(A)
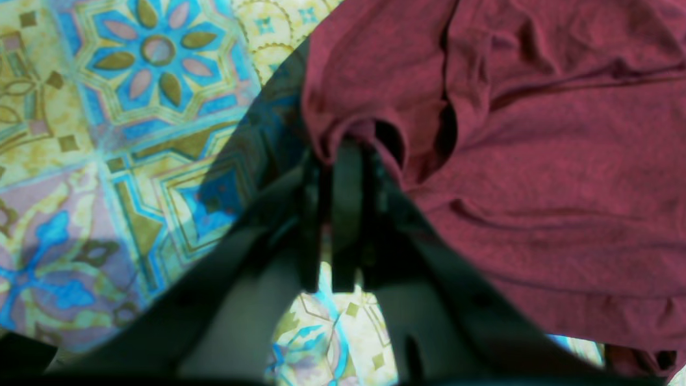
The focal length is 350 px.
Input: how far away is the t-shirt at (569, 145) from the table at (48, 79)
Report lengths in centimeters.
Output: Approximately 31.5 cm
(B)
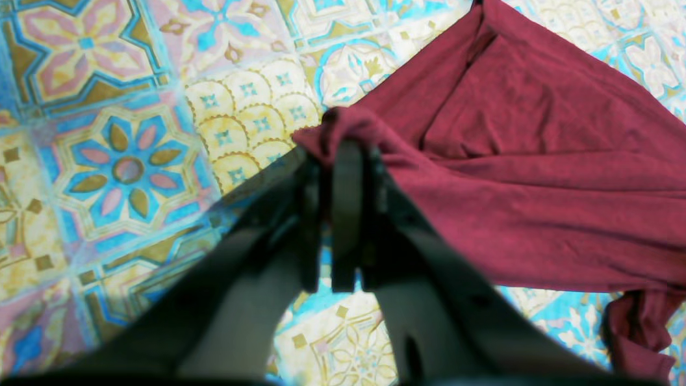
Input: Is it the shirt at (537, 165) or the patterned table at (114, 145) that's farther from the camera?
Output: The shirt
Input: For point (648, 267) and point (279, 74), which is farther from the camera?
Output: Point (648, 267)
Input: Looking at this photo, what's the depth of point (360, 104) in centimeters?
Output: Approximately 28.0 cm
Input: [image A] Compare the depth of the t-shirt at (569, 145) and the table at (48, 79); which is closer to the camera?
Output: The table
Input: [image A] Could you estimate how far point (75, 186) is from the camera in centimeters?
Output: Approximately 17.7 cm
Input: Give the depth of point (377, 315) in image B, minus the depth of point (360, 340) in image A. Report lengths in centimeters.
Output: 3.7 cm
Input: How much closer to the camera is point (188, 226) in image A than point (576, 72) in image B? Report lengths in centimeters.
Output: 16.2 cm
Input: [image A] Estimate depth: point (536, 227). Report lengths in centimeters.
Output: Approximately 22.3 cm
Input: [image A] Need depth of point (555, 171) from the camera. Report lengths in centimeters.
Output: Approximately 23.7 cm
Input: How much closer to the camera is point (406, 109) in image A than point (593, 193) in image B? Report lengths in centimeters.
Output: 10.4 cm
